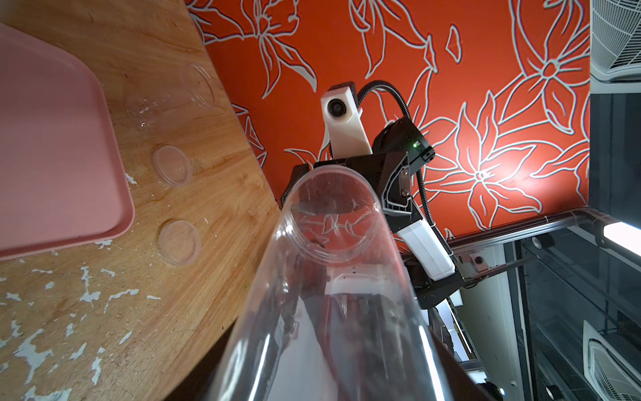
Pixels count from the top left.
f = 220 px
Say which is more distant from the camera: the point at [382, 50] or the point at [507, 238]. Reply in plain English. Of the point at [382, 50] and the point at [507, 238], the camera is farther from the point at [507, 238].
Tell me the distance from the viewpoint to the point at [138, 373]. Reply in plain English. By my estimate, the point at [138, 373] is 25.6 cm from the camera.
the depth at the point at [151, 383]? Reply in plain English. The camera sees the point at [151, 383] at a depth of 26.5 cm.
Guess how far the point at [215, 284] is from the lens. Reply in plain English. Seen from the camera, the point at [215, 284] lies at a depth of 39.7 cm.
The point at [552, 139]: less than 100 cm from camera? yes
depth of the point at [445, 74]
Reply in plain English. From where the picture was taken, the point at [445, 74] is about 62.9 cm away.
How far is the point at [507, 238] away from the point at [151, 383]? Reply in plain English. As the crow flies, the point at [507, 238] to the point at [151, 383] is 95.9 cm.
